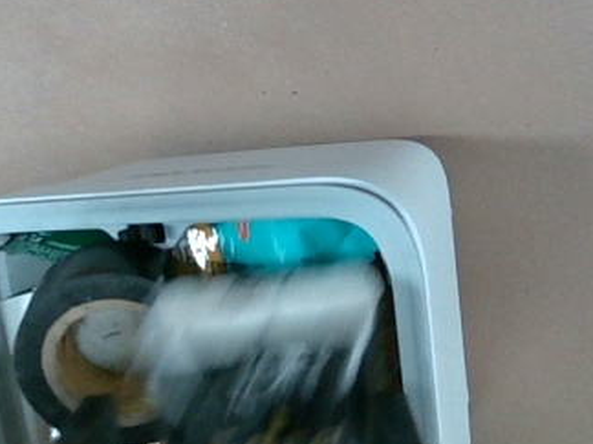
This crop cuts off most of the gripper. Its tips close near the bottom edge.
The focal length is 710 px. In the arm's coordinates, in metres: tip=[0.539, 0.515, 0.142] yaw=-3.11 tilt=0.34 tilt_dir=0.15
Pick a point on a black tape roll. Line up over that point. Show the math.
Black tape roll: at (96, 278)
Going straight down, the gripper lands at: (243, 424)
Gap right in the picture ≈ -0.045 m
Gap up in the picture ≈ 0.027 m
Picture right, in the arm's axes = (cos(yaw), sin(yaw)) = (cos(-3.11), sin(-3.11)) = (-1.000, -0.032)
Picture up, in the arm's axes = (-sin(yaw), cos(yaw)) = (0.032, -1.000)
Move = gap right × picture right + gap up × picture up = -0.045 × (-1.000, -0.032) + 0.027 × (0.032, -1.000) = (0.046, -0.026) m
Goal = tip + move = (0.539, 0.515) + (0.046, -0.026) = (0.585, 0.489) m
Length of the move = √(0.046² + (-0.026)²) = 0.053 m
Already lined up (within 0.02 m)? 0.053 ≥ 0.02, so no
